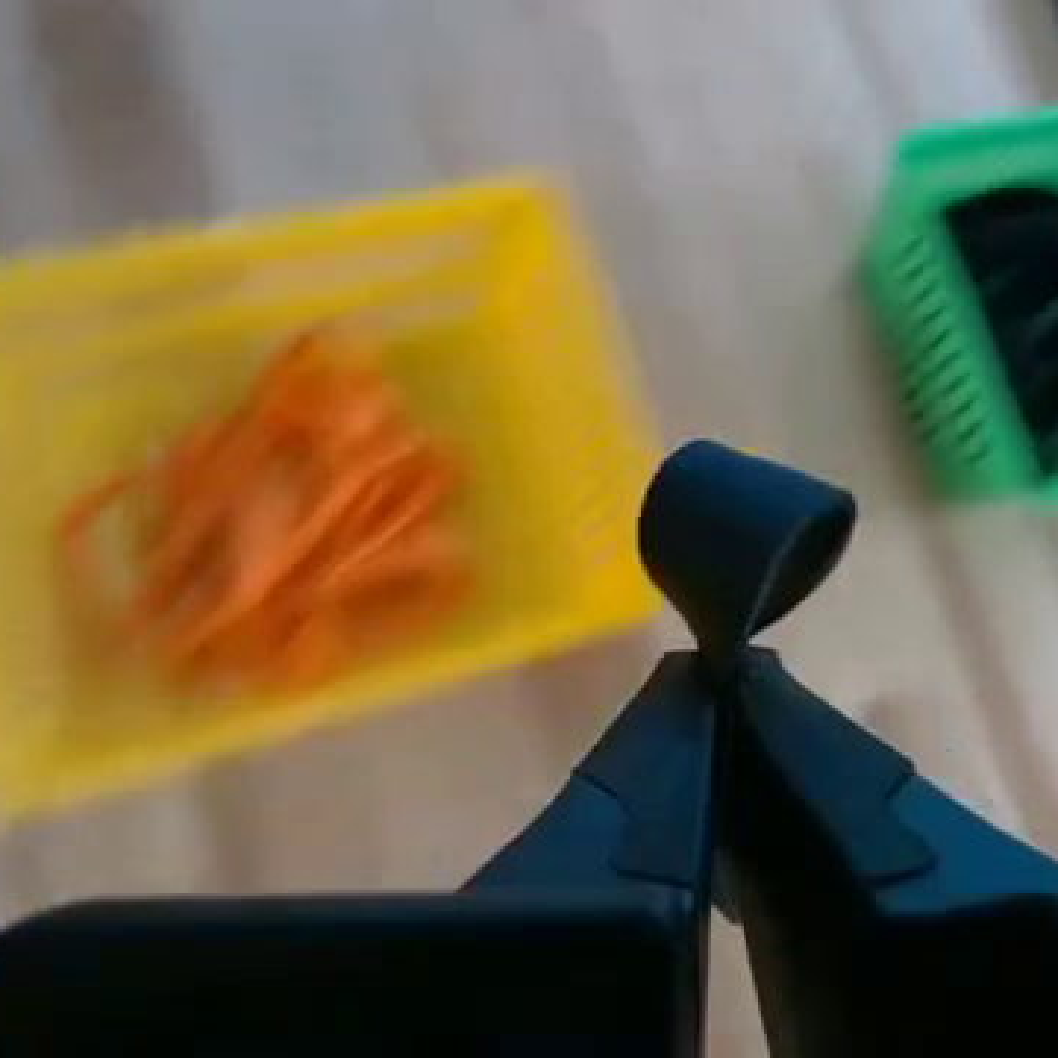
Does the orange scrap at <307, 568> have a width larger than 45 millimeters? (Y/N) Y
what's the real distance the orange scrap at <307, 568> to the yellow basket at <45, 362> 82 millimeters
